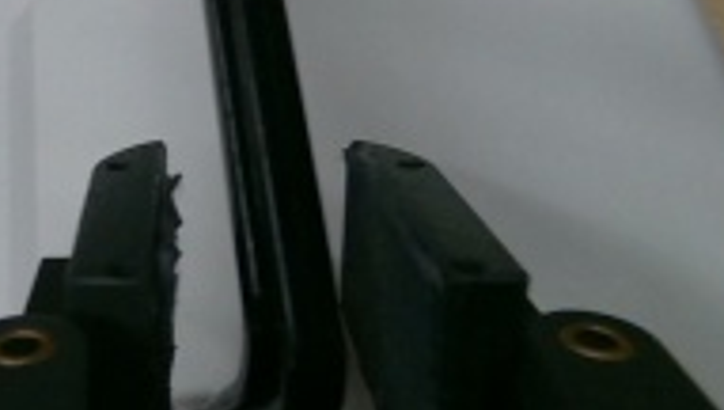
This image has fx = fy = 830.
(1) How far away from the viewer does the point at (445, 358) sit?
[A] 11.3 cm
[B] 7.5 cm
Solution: B
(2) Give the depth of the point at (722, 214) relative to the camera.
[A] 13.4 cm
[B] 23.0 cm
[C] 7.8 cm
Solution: A
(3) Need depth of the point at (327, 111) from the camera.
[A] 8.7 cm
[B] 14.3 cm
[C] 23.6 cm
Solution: B
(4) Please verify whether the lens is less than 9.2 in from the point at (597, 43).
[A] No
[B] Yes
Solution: B
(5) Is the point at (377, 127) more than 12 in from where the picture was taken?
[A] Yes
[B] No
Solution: B
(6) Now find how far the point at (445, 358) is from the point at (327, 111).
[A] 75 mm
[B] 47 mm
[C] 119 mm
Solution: A
